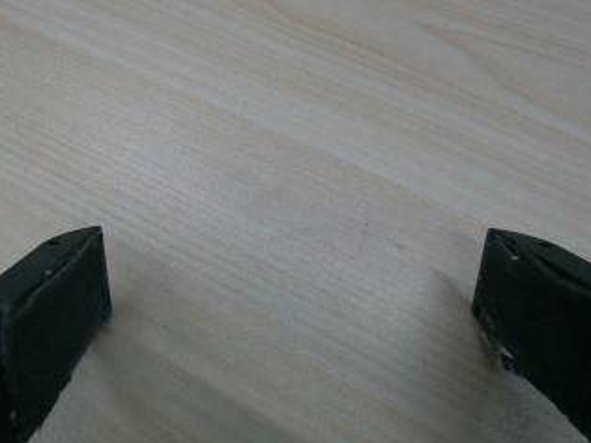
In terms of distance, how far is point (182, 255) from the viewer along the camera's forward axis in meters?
0.10

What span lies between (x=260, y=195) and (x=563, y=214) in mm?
85

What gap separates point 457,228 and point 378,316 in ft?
0.11

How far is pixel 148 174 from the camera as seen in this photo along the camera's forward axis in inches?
4.52

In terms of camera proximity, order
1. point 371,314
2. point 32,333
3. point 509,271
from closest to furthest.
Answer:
point 32,333, point 509,271, point 371,314

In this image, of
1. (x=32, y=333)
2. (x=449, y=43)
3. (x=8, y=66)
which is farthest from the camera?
(x=449, y=43)

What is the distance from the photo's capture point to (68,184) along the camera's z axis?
0.11 m

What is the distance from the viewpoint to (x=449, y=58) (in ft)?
0.48

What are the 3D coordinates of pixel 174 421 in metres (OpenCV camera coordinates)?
(-0.027, 0.044, 0.088)

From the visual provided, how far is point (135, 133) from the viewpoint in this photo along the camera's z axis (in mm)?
121

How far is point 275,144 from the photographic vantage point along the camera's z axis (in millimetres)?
123

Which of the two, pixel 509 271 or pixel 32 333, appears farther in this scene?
pixel 509 271

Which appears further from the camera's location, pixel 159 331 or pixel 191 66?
pixel 191 66

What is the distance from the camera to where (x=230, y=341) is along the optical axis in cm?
9.7

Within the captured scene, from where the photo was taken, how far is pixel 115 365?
0.09 metres

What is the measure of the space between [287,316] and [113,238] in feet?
0.17

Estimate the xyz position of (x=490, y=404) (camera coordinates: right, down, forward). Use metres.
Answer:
(0.044, 0.042, 0.096)

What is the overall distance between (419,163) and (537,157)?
0.119ft

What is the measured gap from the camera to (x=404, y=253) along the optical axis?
0.11 m

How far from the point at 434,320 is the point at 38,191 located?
11.3 cm

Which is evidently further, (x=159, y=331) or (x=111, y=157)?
(x=111, y=157)

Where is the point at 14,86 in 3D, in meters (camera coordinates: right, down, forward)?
(-0.093, -0.045, 0.125)

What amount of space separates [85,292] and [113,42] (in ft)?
0.34
